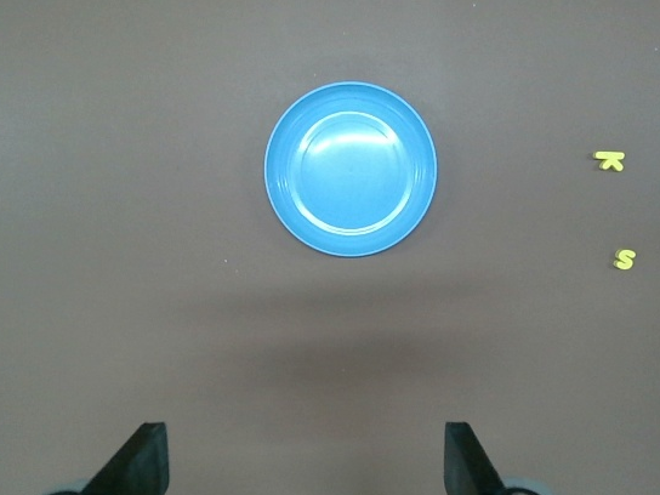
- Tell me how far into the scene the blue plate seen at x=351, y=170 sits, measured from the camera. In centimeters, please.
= 55.5
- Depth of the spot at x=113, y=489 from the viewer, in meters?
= 0.114
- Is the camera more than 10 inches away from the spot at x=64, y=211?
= yes
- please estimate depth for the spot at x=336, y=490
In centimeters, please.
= 61.8
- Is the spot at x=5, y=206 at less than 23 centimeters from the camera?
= no
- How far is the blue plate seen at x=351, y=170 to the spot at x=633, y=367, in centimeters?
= 43.4
